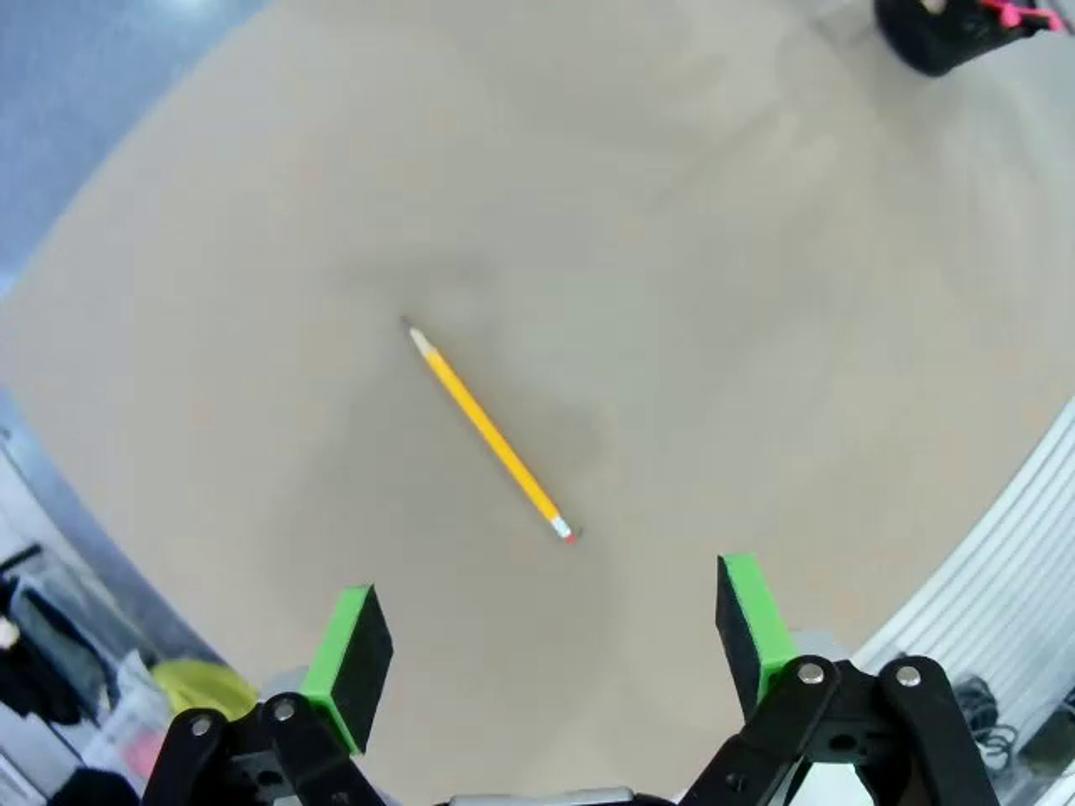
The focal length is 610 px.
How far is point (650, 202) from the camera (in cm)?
33.4
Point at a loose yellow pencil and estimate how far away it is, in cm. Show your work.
Position in the image: (491, 434)
Edge pixels: (404, 320), (572, 542)
Apparent size = √((572 - 404)² + (542 - 320)²) = 278 px
Real size ≈ 16.2 cm
Distance = focal length × real size / apparent size = 610 × 16.2 / 278 = 35.5 cm
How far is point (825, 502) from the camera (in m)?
0.37
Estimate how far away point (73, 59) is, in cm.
107.9
